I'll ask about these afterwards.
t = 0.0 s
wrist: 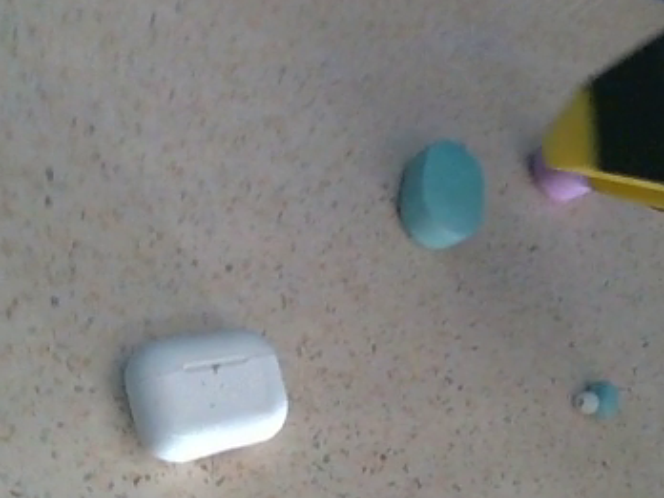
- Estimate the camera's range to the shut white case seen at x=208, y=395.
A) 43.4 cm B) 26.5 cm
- B) 26.5 cm
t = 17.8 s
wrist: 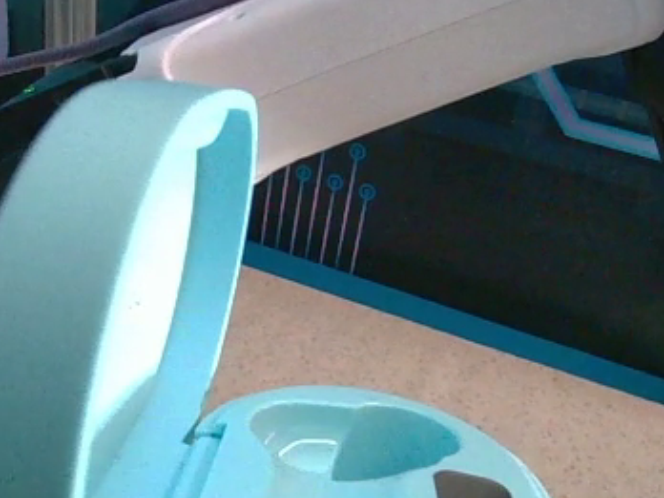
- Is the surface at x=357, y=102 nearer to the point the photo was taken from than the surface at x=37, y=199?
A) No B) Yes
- A) No
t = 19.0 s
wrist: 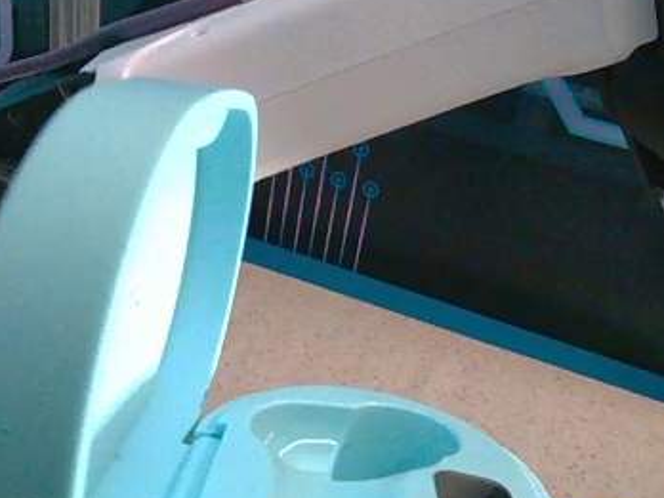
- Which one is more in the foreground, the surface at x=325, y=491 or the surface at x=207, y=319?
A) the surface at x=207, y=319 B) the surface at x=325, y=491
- B) the surface at x=325, y=491
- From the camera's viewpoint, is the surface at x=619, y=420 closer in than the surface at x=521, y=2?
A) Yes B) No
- B) No
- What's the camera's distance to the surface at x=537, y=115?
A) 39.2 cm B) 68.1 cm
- B) 68.1 cm
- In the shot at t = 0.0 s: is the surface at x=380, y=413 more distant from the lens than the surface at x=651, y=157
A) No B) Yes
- B) Yes
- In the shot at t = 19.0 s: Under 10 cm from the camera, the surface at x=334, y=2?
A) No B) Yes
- A) No
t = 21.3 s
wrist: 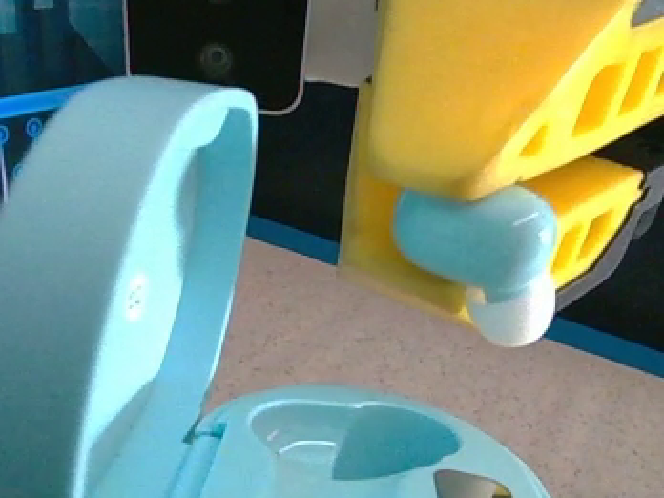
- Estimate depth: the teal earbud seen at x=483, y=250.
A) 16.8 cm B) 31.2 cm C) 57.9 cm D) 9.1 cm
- D) 9.1 cm
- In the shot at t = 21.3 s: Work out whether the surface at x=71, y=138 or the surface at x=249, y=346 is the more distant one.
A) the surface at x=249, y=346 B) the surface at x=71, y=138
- A) the surface at x=249, y=346
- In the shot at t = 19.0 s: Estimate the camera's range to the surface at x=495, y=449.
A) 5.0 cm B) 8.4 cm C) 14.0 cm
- B) 8.4 cm
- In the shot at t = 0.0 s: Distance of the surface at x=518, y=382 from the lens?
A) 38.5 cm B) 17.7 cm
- A) 38.5 cm
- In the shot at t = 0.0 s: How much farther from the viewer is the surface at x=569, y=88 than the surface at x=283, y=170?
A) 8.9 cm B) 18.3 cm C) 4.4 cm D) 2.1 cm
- B) 18.3 cm
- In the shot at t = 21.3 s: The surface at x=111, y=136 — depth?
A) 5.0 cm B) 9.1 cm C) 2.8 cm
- A) 5.0 cm
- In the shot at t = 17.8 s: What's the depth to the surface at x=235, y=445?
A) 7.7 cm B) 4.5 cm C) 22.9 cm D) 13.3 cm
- A) 7.7 cm
